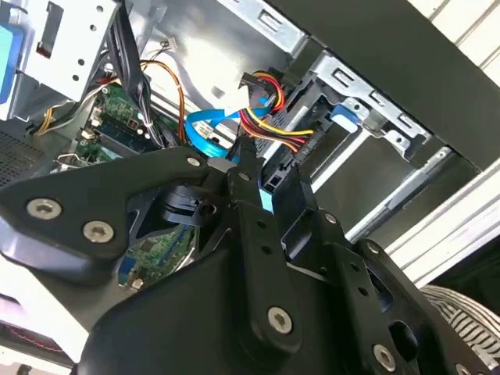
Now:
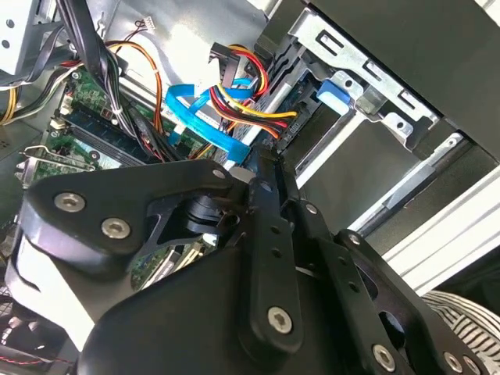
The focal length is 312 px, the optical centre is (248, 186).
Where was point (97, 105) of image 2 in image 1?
[123, 116]
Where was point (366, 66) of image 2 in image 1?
[371, 95]
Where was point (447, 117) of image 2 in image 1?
[437, 134]
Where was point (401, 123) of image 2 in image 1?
[400, 139]
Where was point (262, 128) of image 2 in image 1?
[282, 143]
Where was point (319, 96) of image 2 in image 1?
[333, 118]
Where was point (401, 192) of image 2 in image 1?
[400, 195]
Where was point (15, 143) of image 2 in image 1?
[48, 152]
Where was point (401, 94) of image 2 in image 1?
[400, 117]
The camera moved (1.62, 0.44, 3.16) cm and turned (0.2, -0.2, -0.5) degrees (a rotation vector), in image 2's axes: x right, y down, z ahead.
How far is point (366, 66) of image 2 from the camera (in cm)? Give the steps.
Match in image 1: (371, 95)
Lens distortion: small
With the camera's turn undone = (371, 95) rotated by (-0.2, 0.2, 0.5) degrees = (373, 97)
Parallax in y = 97 - 66 = 31 px
Pixels from centre = 97 - 186 = -89 px
Depth = (focal length * move down - pixels from centre * move ahead) / parallax = (312 * 0.44 - (-89) * 3.16) / 31 = (137.28 - (-281.24)) / 31 = 418.52 / 31 = 13.5 cm
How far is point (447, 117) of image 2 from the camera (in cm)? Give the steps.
Match in image 1: (437, 134)
Lens distortion: small
With the camera's turn undone = (437, 134) rotated by (-0.2, 0.2, 0.5) degrees = (439, 137)
Parallax in y = 137 - 117 = 20 px
Pixels from centre = 137 - 186 = -49 px
Depth = (focal length * move down - pixels from centre * move ahead) / parallax = (312 * 0.44 - (-49) * 3.16) / 20 = (137.28 - (-154.84)) / 20 = 292.12 / 20 = 14.6 cm
